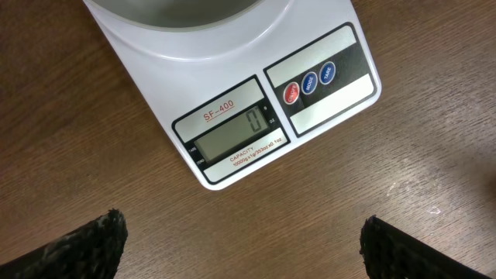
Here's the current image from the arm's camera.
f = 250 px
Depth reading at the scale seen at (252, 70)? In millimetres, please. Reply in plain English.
170 millimetres from the camera.
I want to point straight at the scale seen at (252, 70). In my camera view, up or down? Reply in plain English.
In the picture, up.
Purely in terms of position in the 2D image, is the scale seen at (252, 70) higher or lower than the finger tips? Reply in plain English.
In the 2D image, the scale seen at (252, 70) appears higher than the finger tips.
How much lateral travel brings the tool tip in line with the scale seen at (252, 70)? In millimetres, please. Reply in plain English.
Should be 3 millimetres to the right.
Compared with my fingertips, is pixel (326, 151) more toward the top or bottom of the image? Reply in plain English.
Pixel (326, 151) is closer to the top edge than the fingertips.
